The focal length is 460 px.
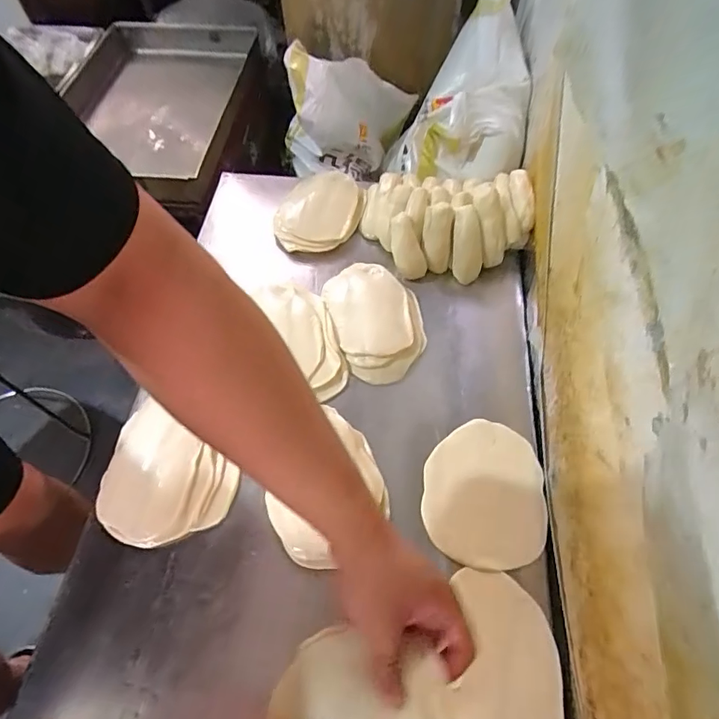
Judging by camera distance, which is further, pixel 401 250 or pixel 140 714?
pixel 401 250

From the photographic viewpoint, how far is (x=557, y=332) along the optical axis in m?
0.645

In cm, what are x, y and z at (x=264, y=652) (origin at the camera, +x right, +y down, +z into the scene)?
(-10.8, 33.5, 53.2)

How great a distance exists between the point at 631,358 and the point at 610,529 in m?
0.172

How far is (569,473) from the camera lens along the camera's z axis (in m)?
0.569

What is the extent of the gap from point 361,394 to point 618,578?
0.403 metres

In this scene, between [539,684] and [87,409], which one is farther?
[87,409]

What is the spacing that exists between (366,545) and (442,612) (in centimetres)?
8.5

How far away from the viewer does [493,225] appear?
75.3cm

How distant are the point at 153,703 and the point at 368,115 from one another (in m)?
1.229

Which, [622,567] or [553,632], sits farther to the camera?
[553,632]

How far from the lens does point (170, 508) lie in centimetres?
60.0

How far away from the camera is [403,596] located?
37.5 centimetres

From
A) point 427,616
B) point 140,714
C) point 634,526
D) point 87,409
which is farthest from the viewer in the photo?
point 87,409

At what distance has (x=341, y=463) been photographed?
0.370 m

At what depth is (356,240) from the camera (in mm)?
879

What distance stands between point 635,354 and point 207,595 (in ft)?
1.780

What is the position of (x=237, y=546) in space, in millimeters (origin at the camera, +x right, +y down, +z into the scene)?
(-155, 238, 590)

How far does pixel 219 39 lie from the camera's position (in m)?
1.123

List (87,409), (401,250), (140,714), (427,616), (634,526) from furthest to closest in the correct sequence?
(87,409), (401,250), (140,714), (634,526), (427,616)

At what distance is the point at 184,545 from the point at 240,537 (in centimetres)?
7.2

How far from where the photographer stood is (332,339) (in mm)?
728

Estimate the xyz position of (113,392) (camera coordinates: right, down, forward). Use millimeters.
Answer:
(-708, 96, 1337)
